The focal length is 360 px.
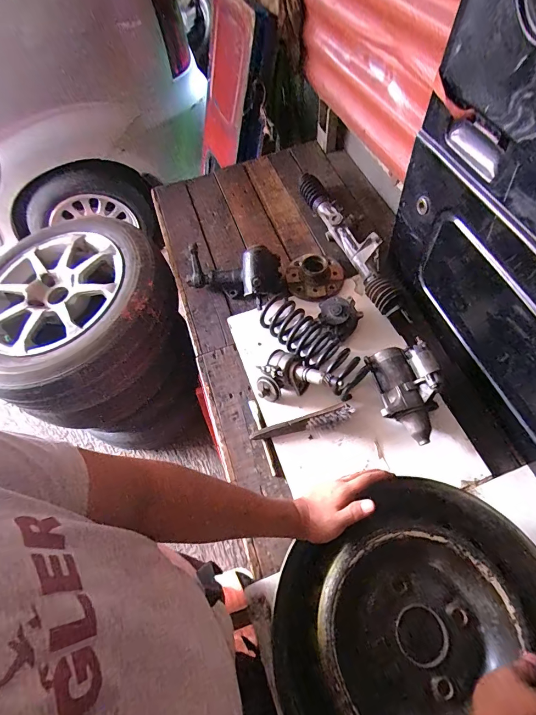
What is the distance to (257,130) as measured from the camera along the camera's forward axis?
1.134m

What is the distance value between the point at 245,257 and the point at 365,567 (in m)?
0.645

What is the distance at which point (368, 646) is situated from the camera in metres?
0.474

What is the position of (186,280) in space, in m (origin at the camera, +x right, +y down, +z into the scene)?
(-0.205, -0.194, 0.902)

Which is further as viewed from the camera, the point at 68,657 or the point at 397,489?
the point at 397,489

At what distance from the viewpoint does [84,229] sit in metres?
1.026

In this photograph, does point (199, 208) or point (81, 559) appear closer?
point (81, 559)

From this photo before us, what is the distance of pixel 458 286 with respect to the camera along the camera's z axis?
0.712m

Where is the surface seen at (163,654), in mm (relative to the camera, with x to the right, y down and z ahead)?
(-76, 218, 263)

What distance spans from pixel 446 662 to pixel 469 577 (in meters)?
0.103

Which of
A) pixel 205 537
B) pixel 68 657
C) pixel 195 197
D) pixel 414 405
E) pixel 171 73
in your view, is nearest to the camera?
pixel 68 657

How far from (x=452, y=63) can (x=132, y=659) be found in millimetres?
777

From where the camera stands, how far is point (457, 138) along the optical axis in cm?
55.9

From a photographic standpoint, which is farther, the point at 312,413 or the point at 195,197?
the point at 195,197

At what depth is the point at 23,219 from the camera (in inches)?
65.32

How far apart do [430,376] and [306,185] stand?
64.2cm

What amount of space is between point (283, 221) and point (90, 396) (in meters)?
0.687

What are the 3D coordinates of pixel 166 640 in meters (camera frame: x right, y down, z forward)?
(-0.078, 0.217, 0.275)

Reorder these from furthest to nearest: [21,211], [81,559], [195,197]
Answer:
[21,211], [195,197], [81,559]

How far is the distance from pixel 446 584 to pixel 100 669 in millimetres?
450

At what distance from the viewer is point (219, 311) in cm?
89.0

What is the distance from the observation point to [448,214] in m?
0.655

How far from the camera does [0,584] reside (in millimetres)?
182
